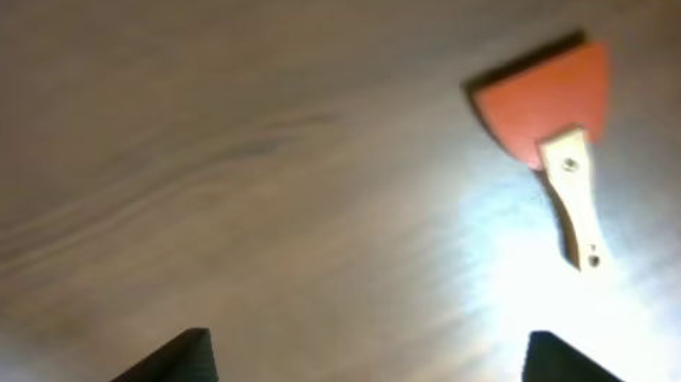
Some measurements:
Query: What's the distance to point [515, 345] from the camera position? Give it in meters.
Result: Approximately 0.392 meters.
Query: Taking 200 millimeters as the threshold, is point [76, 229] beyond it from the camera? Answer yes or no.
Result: Yes.
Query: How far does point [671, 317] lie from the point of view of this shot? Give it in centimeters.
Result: Looks like 40.4 centimeters.
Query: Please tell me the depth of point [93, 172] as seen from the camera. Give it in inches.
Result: Approximately 12.2 inches.
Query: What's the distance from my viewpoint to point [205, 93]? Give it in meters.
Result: 0.304 meters or so.
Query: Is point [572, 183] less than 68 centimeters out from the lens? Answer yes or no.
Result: Yes.
